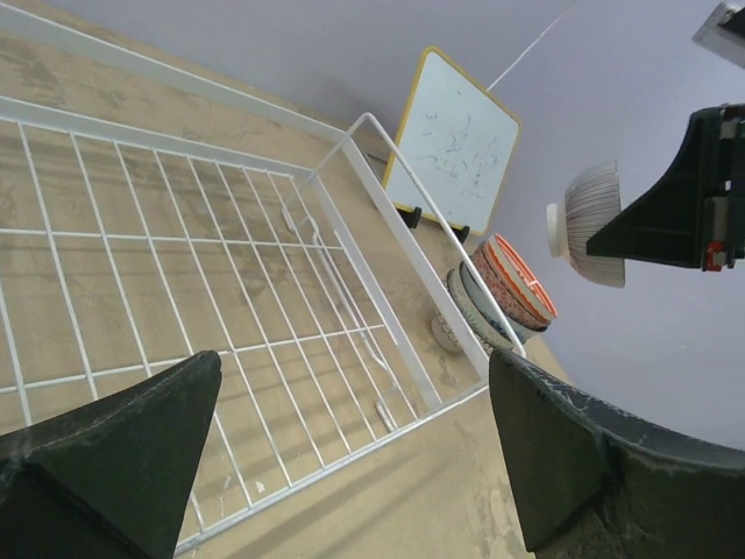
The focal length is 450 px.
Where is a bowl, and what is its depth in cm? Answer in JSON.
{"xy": [526, 288], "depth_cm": 44.6}
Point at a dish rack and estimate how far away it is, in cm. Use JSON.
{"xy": [215, 191], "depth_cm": 41.9}
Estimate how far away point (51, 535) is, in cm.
7.1
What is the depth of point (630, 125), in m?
0.736
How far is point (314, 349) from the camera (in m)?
0.384
